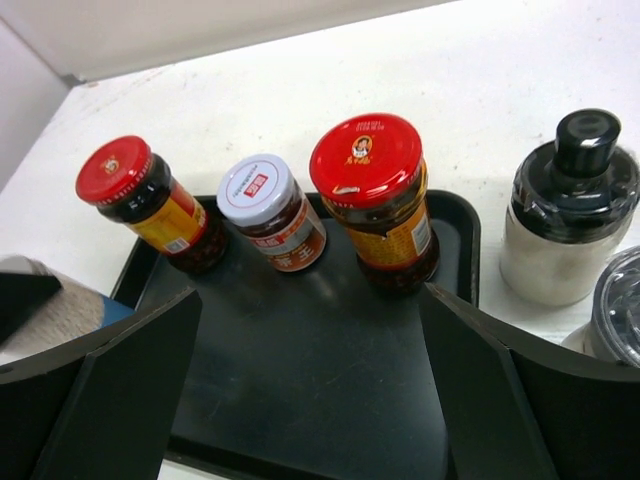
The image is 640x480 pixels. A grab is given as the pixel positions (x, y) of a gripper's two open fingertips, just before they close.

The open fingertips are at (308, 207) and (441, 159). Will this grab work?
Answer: Yes

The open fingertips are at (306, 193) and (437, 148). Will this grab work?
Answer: Yes

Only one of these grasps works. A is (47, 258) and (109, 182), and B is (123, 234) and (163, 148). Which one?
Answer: B

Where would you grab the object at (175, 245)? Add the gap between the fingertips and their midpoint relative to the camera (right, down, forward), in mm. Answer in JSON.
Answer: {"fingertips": [[97, 228], [174, 153]], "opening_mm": 88, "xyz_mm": [-155, -45, 328]}

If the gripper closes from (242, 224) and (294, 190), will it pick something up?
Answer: No

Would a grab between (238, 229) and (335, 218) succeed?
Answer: No

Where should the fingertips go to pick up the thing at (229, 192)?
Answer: [[227, 237], [309, 177]]

